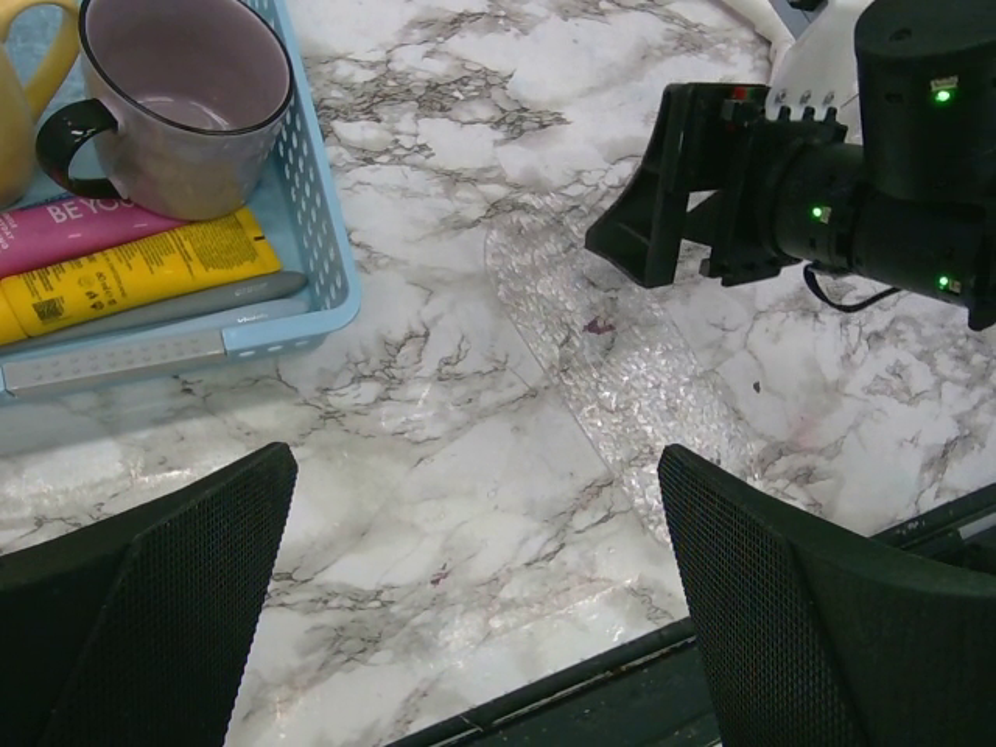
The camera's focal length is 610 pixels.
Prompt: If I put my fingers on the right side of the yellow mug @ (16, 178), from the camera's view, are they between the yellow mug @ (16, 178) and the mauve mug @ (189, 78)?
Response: Yes

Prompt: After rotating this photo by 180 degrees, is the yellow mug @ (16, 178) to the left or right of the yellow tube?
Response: Right

